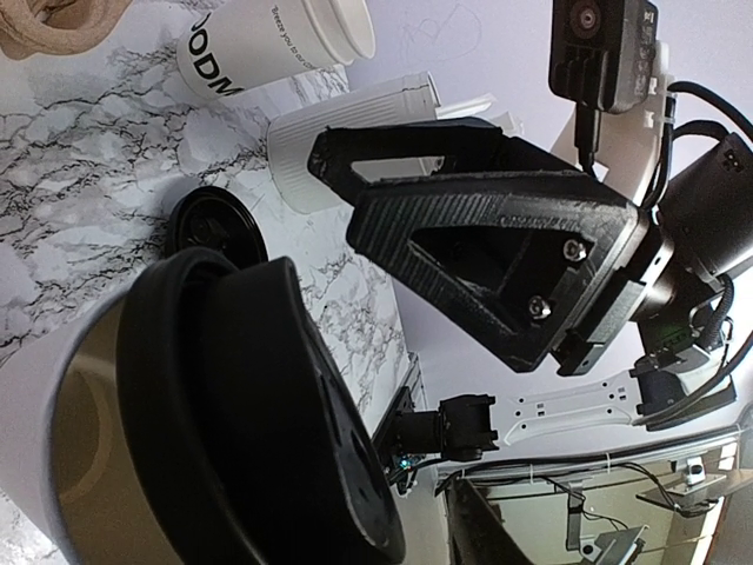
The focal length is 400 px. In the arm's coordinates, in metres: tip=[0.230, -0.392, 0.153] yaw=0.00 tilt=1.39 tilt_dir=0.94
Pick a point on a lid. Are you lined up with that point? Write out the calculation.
Lid: pixel (210, 218)
Going straight down, the gripper lands at: (84, 459)
Offset right in the picture ≈ 0.046 m
Offset up in the picture ≈ 0.162 m
Picture right, in the arm's axes = (cos(yaw), sin(yaw)) = (cos(0.00), sin(0.00)) = (1.000, 0.000)
Picture up, in the arm's axes = (-sin(yaw), cos(yaw)) = (0.000, 1.000)
Move = offset right * picture right + offset up * picture up = 0.046 * (1.000, 0.000) + 0.162 * (0.000, 1.000) = (0.046, 0.162) m
Target = tip + move = (0.230, -0.392) + (0.046, 0.162) = (0.276, -0.230) m
Distance to move = sqrt(0.046^2 + 0.162^2) = 0.168 m
Lined up (within 0.02 m)? 0.168 >= 0.02, so no
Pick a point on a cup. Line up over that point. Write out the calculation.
Cup: pixel (250, 44)
Going straight down, the gripper lands at: (84, 459)
Offset right in the picture ≈ -0.022 m (measured in the arm's xy plane; from this camera angle, the point appears right of the landing spot)
Offset up in the picture ≈ 0.240 m
Picture right, in the arm's axes = (cos(yaw), sin(yaw)) = (cos(0.00), sin(0.00)) = (1.000, 0.000)
Picture up, in the arm's axes = (-sin(yaw), cos(yaw)) = (0.000, 1.000)
Move = offset right * picture right + offset up * picture up = -0.022 * (1.000, 0.000) + 0.240 * (0.000, 1.000) = (-0.022, 0.240) m
Target = tip + move = (0.230, -0.392) + (-0.022, 0.240) = (0.208, -0.152) m
Distance to move = sqrt((-0.022)^2 + 0.240^2) = 0.241 m
Lined up already (within 0.02 m)? 0.241 >= 0.02, so no
